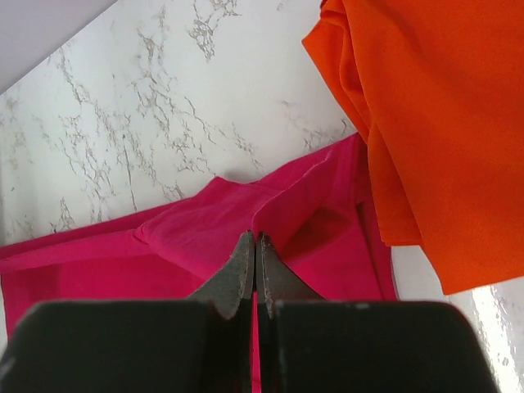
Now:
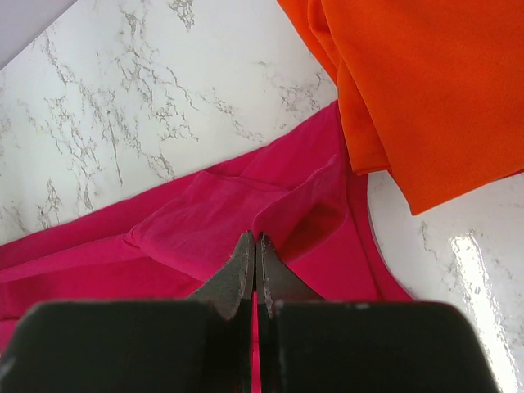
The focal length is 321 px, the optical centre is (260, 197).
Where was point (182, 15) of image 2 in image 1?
[202, 45]
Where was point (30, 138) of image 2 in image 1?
[44, 155]
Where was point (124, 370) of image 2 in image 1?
on the gripper
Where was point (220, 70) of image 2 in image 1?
[240, 105]
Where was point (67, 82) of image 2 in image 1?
[82, 101]
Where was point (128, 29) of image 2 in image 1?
[145, 53]
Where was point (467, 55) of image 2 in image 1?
[514, 141]
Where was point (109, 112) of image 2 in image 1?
[124, 137]
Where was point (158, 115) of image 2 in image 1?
[174, 145]
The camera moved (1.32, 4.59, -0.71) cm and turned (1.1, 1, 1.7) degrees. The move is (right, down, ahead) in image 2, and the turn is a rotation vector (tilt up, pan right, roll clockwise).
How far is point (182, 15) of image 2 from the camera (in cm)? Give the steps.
Match in image 1: (202, 45)
Lens distortion: small
Corrected for the turn = (202, 45) rotated by (-1.1, -1, -1.7) degrees = (192, 54)
Parallax in y = 54 - 15 = 39 px
Pixels from centre = 54 - 197 = -143 px
Depth = (focal length * move down - pixels from centre * move ahead) / parallax = (321 * 4.59 - (-143) * (-0.71)) / 39 = (1473.39 - 101.53) / 39 = 1371.86 / 39 = 35.2 cm
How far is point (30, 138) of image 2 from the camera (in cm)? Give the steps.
Match in image 1: (44, 155)
Lens distortion: small
Corrected for the turn = (44, 155) rotated by (-1.1, -1, -1.7) degrees = (35, 167)
Parallax in y = 167 - 138 = 29 px
Pixels from centre = 167 - 197 = -30 px
Depth = (focal length * move down - pixels from centre * move ahead) / parallax = (321 * 4.59 - (-30) * (-0.71)) / 29 = (1473.39 - 21.3) / 29 = 1452.09 / 29 = 50.1 cm
